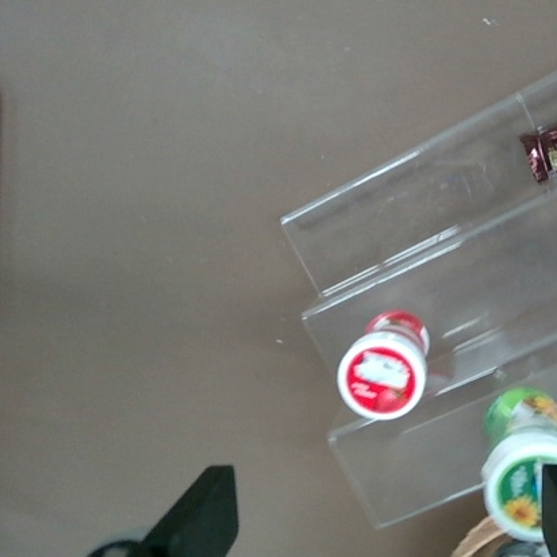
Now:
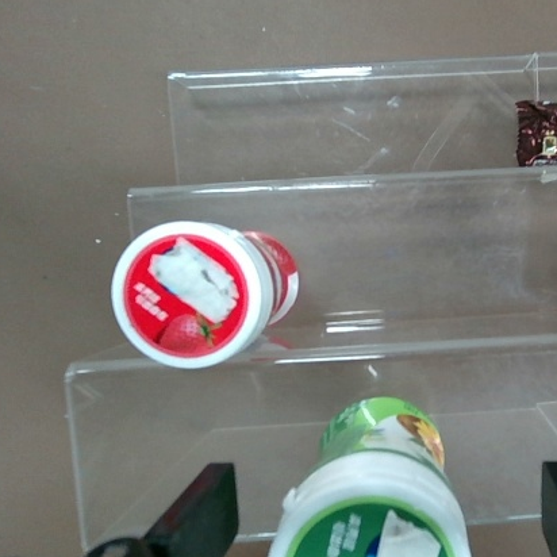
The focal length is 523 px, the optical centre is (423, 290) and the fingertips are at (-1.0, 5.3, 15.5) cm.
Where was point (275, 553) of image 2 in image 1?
[488, 496]
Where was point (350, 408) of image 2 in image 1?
[494, 404]
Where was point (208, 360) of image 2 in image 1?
[407, 408]
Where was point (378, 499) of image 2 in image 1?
[529, 455]
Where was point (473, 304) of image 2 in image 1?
[544, 300]
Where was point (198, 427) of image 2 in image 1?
[411, 444]
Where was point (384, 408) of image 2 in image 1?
[513, 398]
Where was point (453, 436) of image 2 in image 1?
out of view
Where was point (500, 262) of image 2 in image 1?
[551, 266]
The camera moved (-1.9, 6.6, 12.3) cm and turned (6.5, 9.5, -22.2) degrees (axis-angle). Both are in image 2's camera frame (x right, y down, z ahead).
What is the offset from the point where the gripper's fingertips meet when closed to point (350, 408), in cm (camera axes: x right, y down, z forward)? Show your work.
Match in image 1: (494, 404)
Lens distortion: small
Without the rotation = (494, 404) rotated by (-6.5, -9.5, 22.2) degrees = (348, 469)
Parallax in y = 469 − 408 = 61 px
Pixels from centre = 469 − 290 = 179 px
Depth = (focal length × move down − pixels from centre × move ahead) / parallax = (523 × 6.6 − 179 × 12.3) / 61 = (3451.8 − 2201.7) / 61 = 1250.1 / 61 = 20.5 cm
Right of the camera = (x − centre x) × depth / focal length = (350 − 423) × 20.5 / 523 = -2.9 cm
Down from the camera = (y − centre y) × depth / focal length = (408 − 290) × 20.5 / 523 = 4.6 cm
From the fingertips = (right, down, depth) − fingertips = (-2.9, 4.6, 20.5) − (-1.0, 5.3, 15.5) = (-1.9, -0.7, 5.0) cm
Between the fingers? no
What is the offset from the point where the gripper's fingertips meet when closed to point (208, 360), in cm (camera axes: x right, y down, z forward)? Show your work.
Match in image 1: (407, 408)
Lens distortion: small
Without the rotation = (407, 408) rotated by (-6.5, -9.5, 22.2) degrees = (261, 442)
Parallax in y = 442 − 360 = 82 px
Pixels from centre = 442 − 290 = 152 px
Depth = (focal length × move down − pixels from centre × move ahead) / parallax = (523 × 6.6 − 152 × 12.3) / 82 = (3451.8 − 1869.6) / 82 = 1582.2 / 82 = 19.3 cm
Right of the camera = (x − centre x) × depth / focal length = (208 − 423) × 19.3 / 523 = -7.9 cm
Down from the camera = (y − centre y) × depth / focal length = (360 − 290) × 19.3 / 523 = 2.6 cm
From the fingertips = (right, down, depth) − fingertips = (-7.9, 2.6, 19.3) − (-1.0, 5.3, 15.5) = (-6.9, -2.7, 3.8) cm
Between the fingers? no
